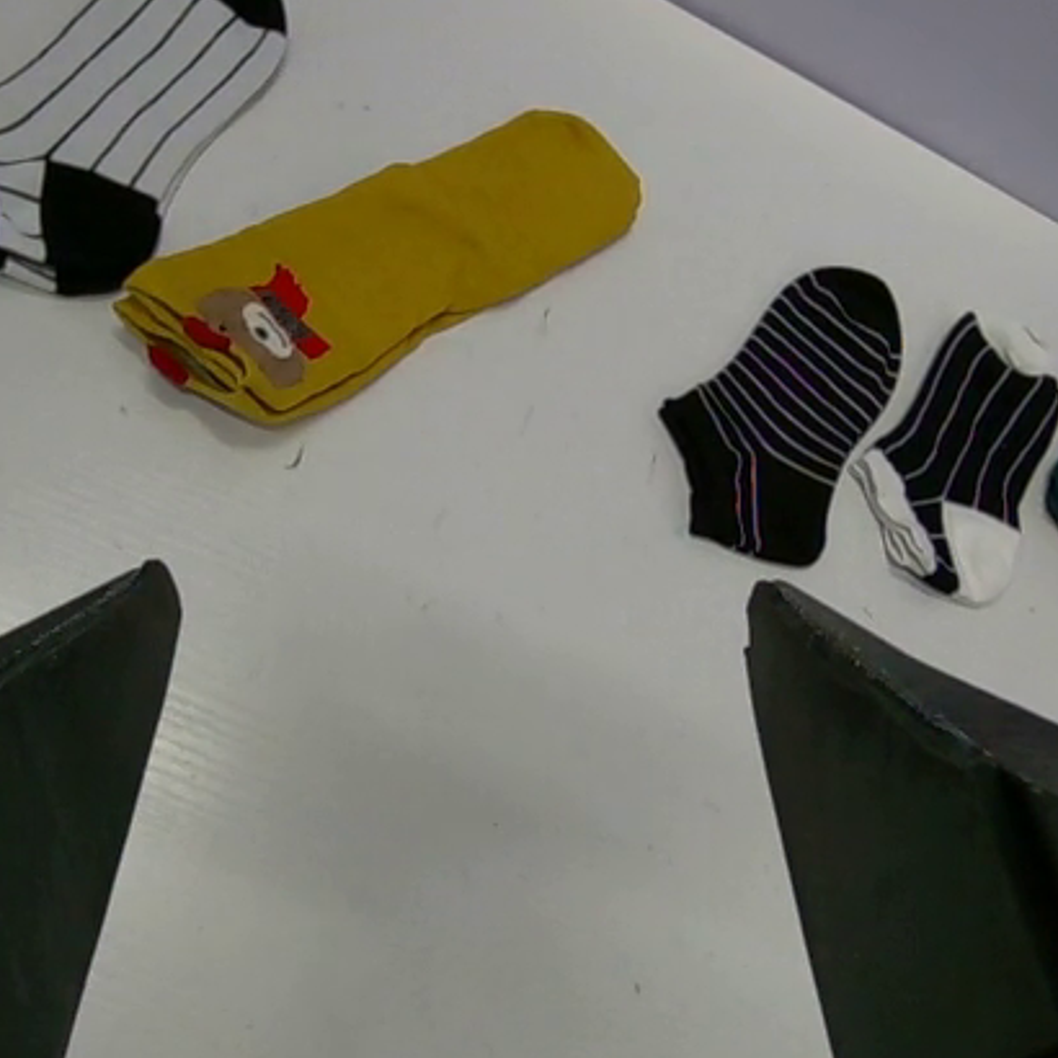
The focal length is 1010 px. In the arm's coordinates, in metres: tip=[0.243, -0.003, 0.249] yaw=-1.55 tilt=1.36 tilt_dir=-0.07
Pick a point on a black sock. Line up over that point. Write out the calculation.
Black sock: at (770, 432)
Where the gripper would land: (232, 815)
Error right in the picture ≈ 0.235 m
Error up in the picture ≈ 0.194 m
Picture right, in the arm's axes = (cos(yaw), sin(yaw)) = (cos(-1.55), sin(-1.55)) = (0.021, -1.000)
Picture up, in the arm's axes = (-sin(yaw), cos(yaw)) = (1.000, 0.021)
Move = error right × picture right + error up × picture up = 0.235 × (0.021, -1.000) + 0.194 × (1.000, 0.021) = (0.199, -0.231) m
New position = tip + move = (0.243, -0.003) + (0.199, -0.231) = (0.442, -0.234) m
Distance to move = √(0.199² + (-0.231)²) = 0.305 m
Lined up before the move (within 0.02 m)? 0.305 ≥ 0.02, so no
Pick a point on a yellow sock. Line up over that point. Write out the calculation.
Yellow sock: at (300, 305)
Where the gripper would land: (232, 815)
Error right in the picture ≈ 0.000 m
Error up in the picture ≈ 0.206 m
Picture right, in the arm's axes = (cos(yaw), sin(yaw)) = (cos(-1.55), sin(-1.55)) = (0.021, -1.000)
Picture up, in the arm's axes = (-sin(yaw), cos(yaw)) = (1.000, 0.021)
Move = error right × picture right + error up × picture up = 0.000 × (0.021, -1.000) + 0.206 × (1.000, 0.021) = (0.206, 0.004) m
New position = tip + move = (0.243, -0.003) + (0.206, 0.004) = (0.449, 0.001) m
Distance to move = √(0.206² + 0.004²) = 0.206 m
Lined up before the move (within 0.02 m)? 0.206 ≥ 0.02, so no
